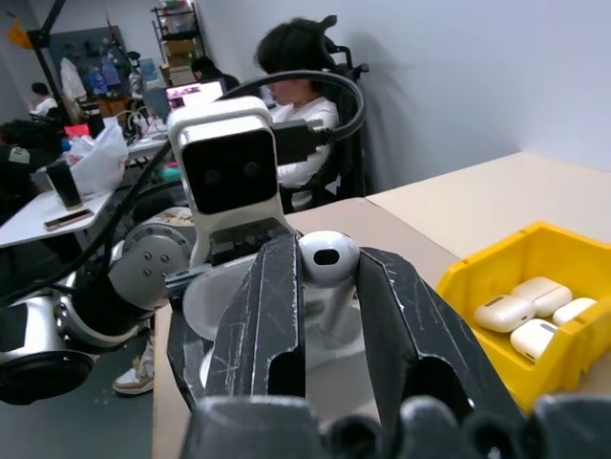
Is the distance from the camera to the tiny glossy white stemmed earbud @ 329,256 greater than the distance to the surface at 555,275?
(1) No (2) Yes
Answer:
1
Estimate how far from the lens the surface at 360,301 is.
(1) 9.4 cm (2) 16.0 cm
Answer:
1
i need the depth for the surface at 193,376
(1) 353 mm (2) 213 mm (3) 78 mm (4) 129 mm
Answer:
4
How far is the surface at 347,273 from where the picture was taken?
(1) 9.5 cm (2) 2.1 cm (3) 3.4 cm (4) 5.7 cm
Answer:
1
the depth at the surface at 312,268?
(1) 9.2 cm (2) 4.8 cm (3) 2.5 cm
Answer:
1
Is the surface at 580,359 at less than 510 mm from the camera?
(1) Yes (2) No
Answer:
1
